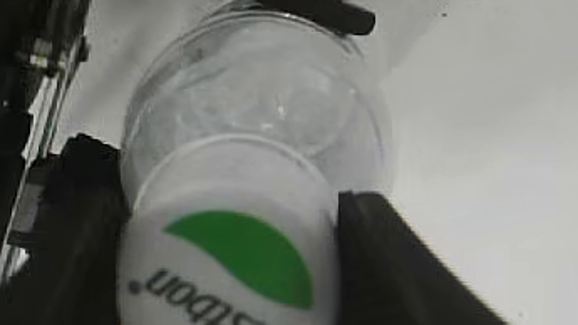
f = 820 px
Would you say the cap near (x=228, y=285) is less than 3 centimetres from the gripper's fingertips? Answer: Yes.
